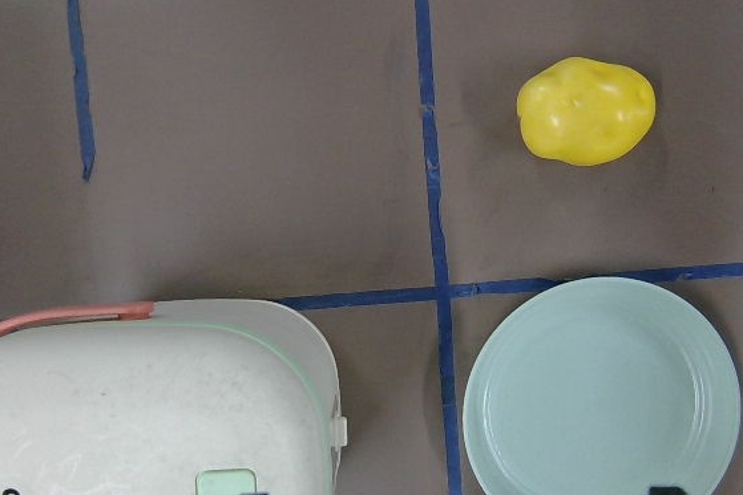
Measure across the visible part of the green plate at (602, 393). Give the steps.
Real size ≈ 20.1 cm
Edges: (484, 487), (717, 334)
Apparent size = √((717 − 484)² + (487 − 334)²) = 279 px
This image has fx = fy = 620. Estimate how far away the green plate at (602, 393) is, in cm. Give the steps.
Depth = focal length × real size ÷ apparent size = 620 × 20.1 ÷ 279 = 44.7 cm
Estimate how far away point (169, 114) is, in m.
0.439
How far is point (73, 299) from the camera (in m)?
0.449
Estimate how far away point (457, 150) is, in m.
0.445
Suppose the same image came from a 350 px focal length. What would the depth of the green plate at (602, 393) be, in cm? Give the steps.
Depth = focal length × real size ÷ apparent size = 350 × 20.1 ÷ 279 = 25.2 cm
